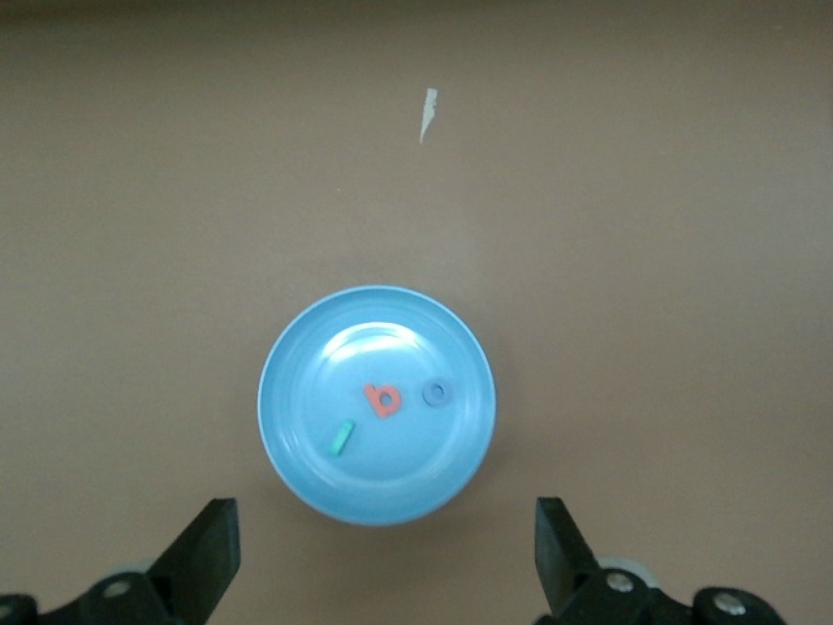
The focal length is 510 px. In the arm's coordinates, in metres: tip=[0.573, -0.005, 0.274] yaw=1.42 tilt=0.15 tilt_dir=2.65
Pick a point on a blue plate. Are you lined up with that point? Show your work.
Blue plate: at (378, 396)
Where the gripper would land: (393, 408)
Error right in the picture ≈ -0.014 m
Error up in the picture ≈ 0.010 m
Picture right, in the arm's axes = (cos(yaw), sin(yaw)) = (cos(1.42), sin(1.42)) = (0.150, 0.989)
Picture up, in the arm's axes = (-sin(yaw), cos(yaw)) = (-0.989, 0.150)
Move = error right * picture right + error up * picture up = -0.014 * (0.150, 0.989) + 0.010 * (-0.989, 0.150) = (-0.012, -0.012) m
Target = tip + move = (0.573, -0.005) + (-0.012, -0.012) = (0.561, -0.017) m
Length of the move = sqrt((-0.012)^2 + (-0.012)^2) = 0.017 m
Lined up (within 0.02 m)? 0.017 < 0.02, so yes
